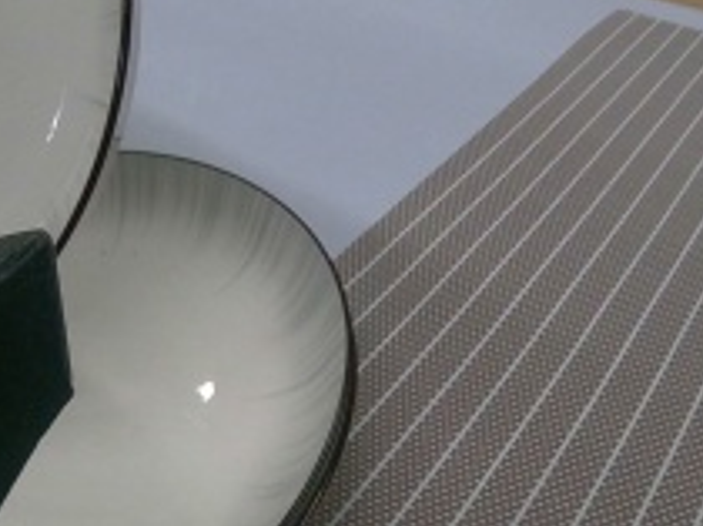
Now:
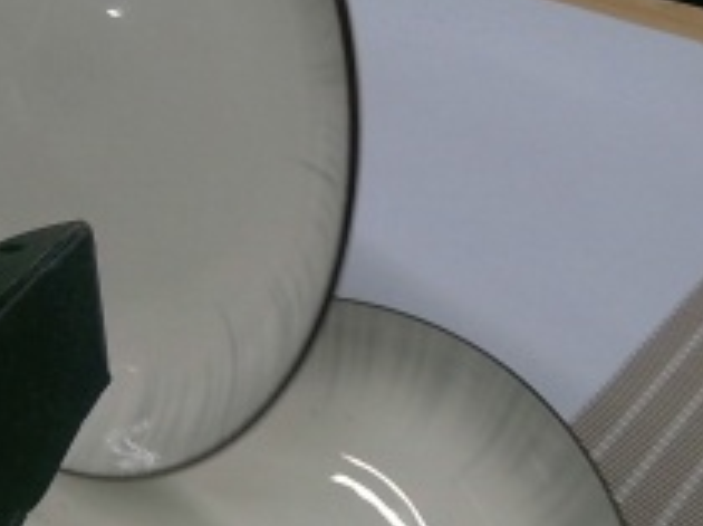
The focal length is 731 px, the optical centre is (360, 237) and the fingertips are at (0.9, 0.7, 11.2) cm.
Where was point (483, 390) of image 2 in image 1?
[244, 214]
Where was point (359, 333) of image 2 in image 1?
[142, 180]
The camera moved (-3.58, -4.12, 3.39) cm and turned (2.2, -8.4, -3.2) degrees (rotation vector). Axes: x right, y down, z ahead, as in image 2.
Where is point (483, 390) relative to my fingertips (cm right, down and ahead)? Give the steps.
Match in image 1: (244, 214)
Lens distortion: small
Corrected for the turn = (244, 214) rotated by (-2.2, 8.4, 3.2) degrees = (353, 239)
Parallax in y = 239 - 390 = -151 px
Pixels from centre = 239 - 237 = 2 px
Depth = (focal length * move down - pixels from centre * move ahead) / parallax = (731 * (-4.12) - 2 * 3.39) / (-151) = (-3011.72 - 6.78) / (-151) = -3018.5 / (-151) = 20.0 cm
Right of the camera = (x - centre x) * depth / focal length = (483 - 360) * 20.0 / 731 = 3.4 cm
Down from the camera = (y - centre y) * depth / focal length = (390 - 237) * 20.0 / 731 = 4.2 cm
From the fingertips = (right, down, depth) - fingertips = (3.4, 4.2, 20.0) - (0.9, 0.7, 11.2) = (2.5, 3.5, 8.8) cm
If I closed now, would that point be between the fingertips? no
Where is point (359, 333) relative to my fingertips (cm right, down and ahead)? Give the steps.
Match in image 1: (142, 180)
Lens distortion: small
Corrected for the turn = (142, 180) rotated by (-2.2, 8.4, 3.2) degrees = (258, 201)
Parallax in y = 201 - 333 = -132 px
Pixels from centre = 201 - 237 = -36 px
Depth = (focal length * move down - pixels from centre * move ahead) / parallax = (731 * (-4.12) - (-36) * 3.39) / (-132) = (-3011.72 - (-122.04)) / (-132) = -2889.68 / (-132) = 21.9 cm
Right of the camera = (x - centre x) * depth / focal length = (359 - 360) * 21.9 / 731 = 0.0 cm
Down from the camera = (y - centre y) * depth / focal length = (333 - 237) * 21.9 / 731 = 2.9 cm
From the fingertips = (right, down, depth) - fingertips = (0.0, 2.9, 21.9) - (0.9, 0.7, 11.2) = (-0.9, 2.2, 10.7) cm
If I closed now, would that point be between the fingertips? no
